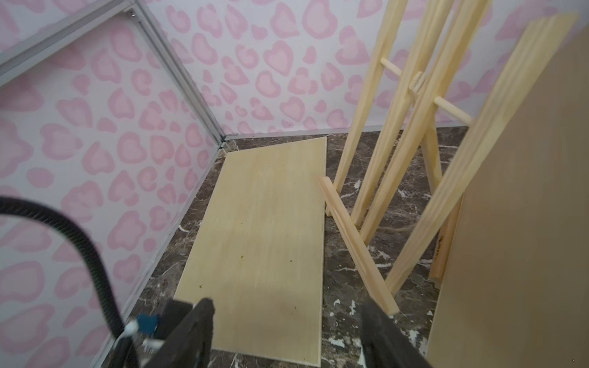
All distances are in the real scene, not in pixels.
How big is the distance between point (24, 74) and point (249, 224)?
18.20 inches

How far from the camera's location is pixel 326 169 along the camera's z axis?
0.545 meters

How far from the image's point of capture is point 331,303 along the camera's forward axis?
14.86 inches

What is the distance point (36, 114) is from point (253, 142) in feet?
1.497

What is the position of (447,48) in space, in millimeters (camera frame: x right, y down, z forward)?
(116, -96, 179)

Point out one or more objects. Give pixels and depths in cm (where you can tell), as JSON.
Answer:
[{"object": "flat board", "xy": [263, 237], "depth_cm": 47.4}, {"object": "easel", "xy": [394, 117], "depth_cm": 24.7}, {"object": "leaning board", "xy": [532, 223]}]

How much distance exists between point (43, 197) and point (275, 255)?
1.423ft

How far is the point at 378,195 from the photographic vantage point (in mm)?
287

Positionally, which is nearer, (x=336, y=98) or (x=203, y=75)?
(x=336, y=98)

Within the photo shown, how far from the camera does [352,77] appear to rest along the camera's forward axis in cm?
52.8

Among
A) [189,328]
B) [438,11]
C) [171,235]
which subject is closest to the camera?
[189,328]

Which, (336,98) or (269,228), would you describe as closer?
(269,228)

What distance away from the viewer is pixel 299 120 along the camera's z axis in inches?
25.81

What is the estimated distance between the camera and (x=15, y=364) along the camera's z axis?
370 mm

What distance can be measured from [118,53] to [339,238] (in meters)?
0.609

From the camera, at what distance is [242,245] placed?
0.477 m

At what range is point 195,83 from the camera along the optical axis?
64.7 cm

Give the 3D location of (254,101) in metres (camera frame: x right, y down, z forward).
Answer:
(-0.115, -0.220, 0.646)
